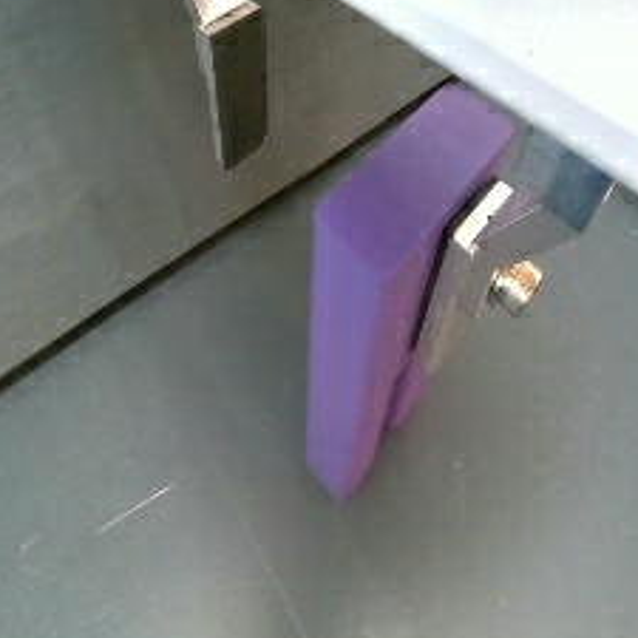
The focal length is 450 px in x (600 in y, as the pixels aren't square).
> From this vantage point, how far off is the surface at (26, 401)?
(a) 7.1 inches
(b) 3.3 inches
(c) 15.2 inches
a
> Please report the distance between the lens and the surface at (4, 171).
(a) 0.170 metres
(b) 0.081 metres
a
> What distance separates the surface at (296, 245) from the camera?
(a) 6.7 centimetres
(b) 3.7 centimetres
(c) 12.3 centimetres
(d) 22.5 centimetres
d
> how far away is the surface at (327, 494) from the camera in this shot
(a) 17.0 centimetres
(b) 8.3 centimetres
a
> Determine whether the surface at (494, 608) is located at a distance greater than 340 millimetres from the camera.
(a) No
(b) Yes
a
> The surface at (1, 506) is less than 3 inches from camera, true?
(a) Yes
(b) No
b
